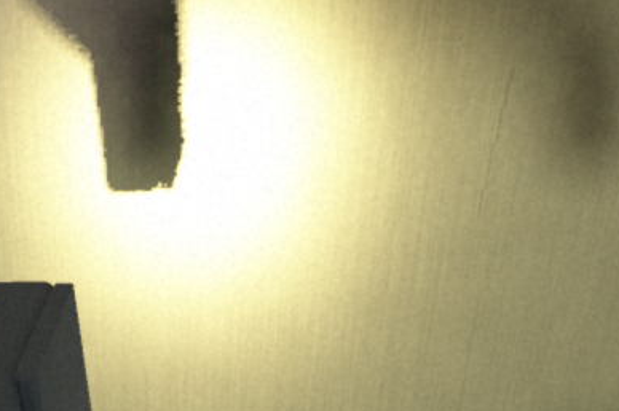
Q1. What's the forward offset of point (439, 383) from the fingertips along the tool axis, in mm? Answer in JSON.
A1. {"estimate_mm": 34}

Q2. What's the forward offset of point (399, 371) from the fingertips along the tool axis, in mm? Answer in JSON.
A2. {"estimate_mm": 34}

